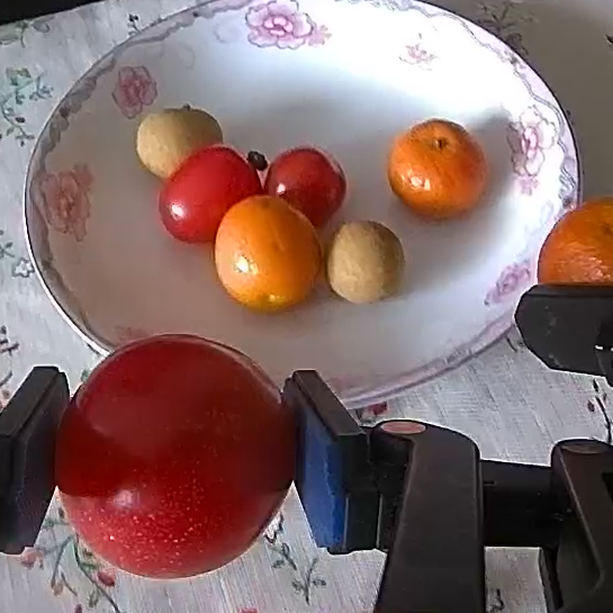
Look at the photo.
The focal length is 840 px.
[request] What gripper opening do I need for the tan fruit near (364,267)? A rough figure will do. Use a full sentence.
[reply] The estimated width of the tan fruit near (364,267) is 2 cm.
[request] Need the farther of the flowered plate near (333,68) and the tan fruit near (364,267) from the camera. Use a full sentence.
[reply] Of the flowered plate near (333,68) and the tan fruit near (364,267), the one farther from the camera is the flowered plate.
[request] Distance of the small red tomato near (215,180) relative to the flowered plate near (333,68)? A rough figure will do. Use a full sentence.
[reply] A string stretched from the flowered plate near (333,68) to the small red tomato near (215,180) would measure 9 cm.
